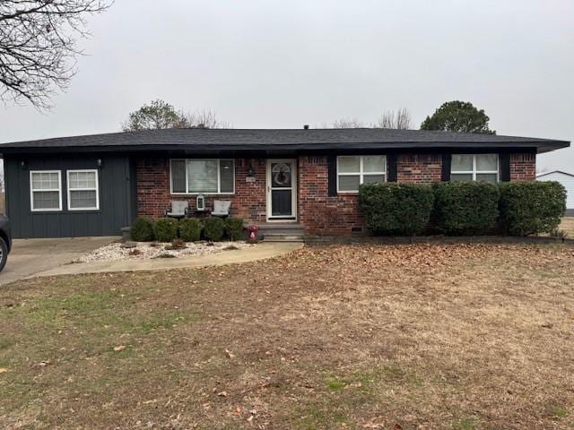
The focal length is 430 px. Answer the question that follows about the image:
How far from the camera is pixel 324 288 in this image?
6102 mm

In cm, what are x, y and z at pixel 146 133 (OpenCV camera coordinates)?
(-478, -279, 1473)

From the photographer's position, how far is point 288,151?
40.9ft

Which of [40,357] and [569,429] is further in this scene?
[40,357]

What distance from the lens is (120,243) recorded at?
36.6 ft

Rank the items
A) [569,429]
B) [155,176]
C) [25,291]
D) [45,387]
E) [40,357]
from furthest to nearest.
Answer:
1. [155,176]
2. [25,291]
3. [40,357]
4. [45,387]
5. [569,429]

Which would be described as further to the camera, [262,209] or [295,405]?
[262,209]

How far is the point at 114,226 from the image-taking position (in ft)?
40.8

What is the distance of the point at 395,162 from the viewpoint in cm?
1236

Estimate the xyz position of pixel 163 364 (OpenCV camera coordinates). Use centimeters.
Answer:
(-99, 120, 349)

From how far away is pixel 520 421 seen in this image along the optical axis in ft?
8.43

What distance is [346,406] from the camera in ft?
9.06

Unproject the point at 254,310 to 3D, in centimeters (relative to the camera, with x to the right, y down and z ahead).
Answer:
(-38, 112, 506)

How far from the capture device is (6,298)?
5.69 metres

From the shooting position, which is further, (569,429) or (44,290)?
(44,290)

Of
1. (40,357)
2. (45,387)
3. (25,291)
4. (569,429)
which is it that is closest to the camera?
(569,429)

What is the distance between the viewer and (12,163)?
1230 cm

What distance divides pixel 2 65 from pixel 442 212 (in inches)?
529

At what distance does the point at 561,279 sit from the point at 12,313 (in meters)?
7.49

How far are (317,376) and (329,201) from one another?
914 cm

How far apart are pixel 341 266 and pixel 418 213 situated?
12.6ft

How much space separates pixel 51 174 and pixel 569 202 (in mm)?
32147

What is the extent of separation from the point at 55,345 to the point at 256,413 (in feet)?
7.64
